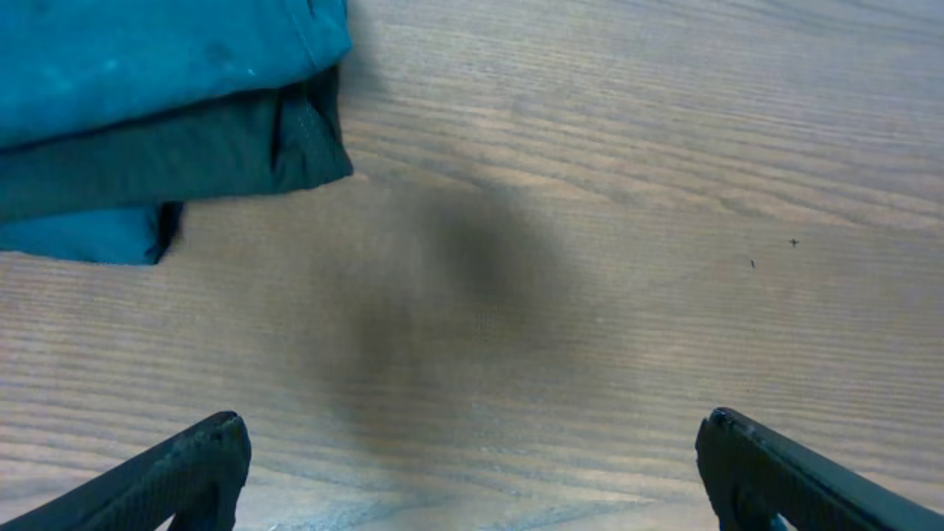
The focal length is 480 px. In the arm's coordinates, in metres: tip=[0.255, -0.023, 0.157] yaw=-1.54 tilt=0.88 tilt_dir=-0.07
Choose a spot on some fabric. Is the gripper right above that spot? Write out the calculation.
Fabric: at (149, 56)
Where the gripper would land: (433, 462)
Gap right in the image ≈ -0.134 m
Gap up in the image ≈ 0.157 m
Image right, in the arm's axes = (cos(yaw), sin(yaw)) = (cos(-1.54), sin(-1.54)) = (0.031, -1.000)
Image up, in the arm's axes = (-sin(yaw), cos(yaw)) = (1.000, 0.031)
Move = gap right · image right + gap up · image up = -0.134 · (0.031, -1.000) + 0.157 · (1.000, 0.031) = (0.153, 0.139) m
New position = tip + move = (0.255, -0.023) + (0.153, 0.139) = (0.408, 0.116) m
Length of the move = √(0.153² + 0.139²) = 0.207 m
Lined up (within 0.02 m)? 0.207 ≥ 0.02, so no
